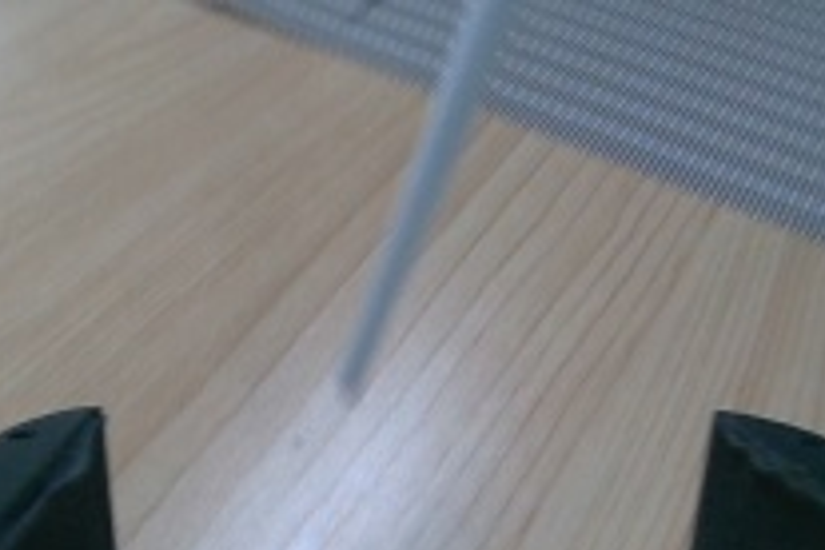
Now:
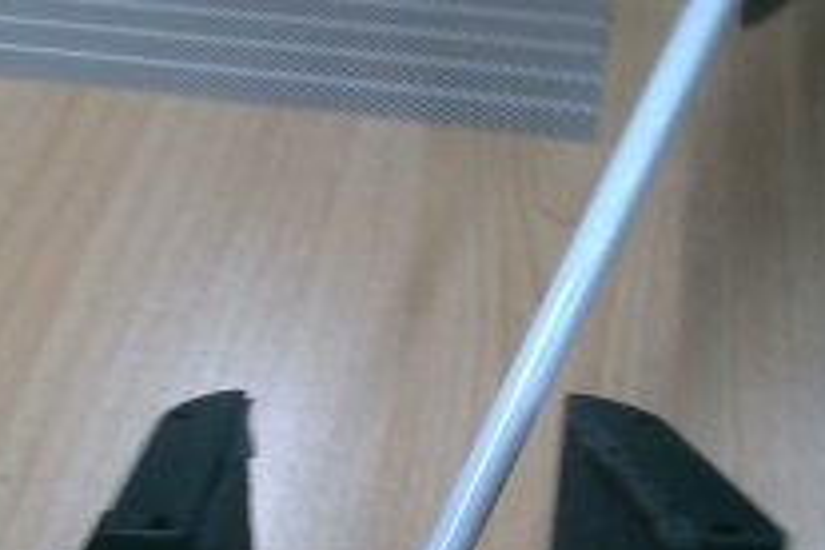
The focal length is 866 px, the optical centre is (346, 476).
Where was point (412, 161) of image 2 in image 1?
[769, 265]
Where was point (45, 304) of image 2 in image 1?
[377, 291]
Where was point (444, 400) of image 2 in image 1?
hidden
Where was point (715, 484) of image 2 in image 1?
on the gripper
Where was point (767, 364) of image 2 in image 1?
out of view
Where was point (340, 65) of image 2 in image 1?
[715, 153]
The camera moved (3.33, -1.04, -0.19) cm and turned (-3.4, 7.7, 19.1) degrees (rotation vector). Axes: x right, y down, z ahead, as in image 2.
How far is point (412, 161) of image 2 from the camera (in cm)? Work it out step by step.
In image 1: (769, 265)
Lens distortion: small
Without the rotation = (769, 265) rotated by (3.4, -7.7, -19.1) degrees = (546, 117)
Parallax in x = 546 - 412 = 134 px
Pixels from centre = 546 - 346 = 200 px
Depth = (focal length · move right - pixels from centre · move ahead) / parallax = (866 · 3.33 - 200 · (-0.19)) / 134 = (2883.78 - (-38)) / 134 = 2921.78 / 134 = 21.8 cm
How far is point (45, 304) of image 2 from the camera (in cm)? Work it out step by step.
In image 1: (377, 291)
Lens distortion: small
Without the rotation = (377, 291) rotated by (3.4, -7.7, -19.1) degrees = (189, 255)
Parallax in x = 189 - 45 = 144 px
Pixels from centre = 189 - 346 = -157 px
Depth = (focal length · move right - pixels from centre · move ahead) / parallax = (866 · 3.33 - (-157) · (-0.19)) / 144 = (2883.78 - 29.83) / 144 = 2853.95 / 144 = 19.8 cm
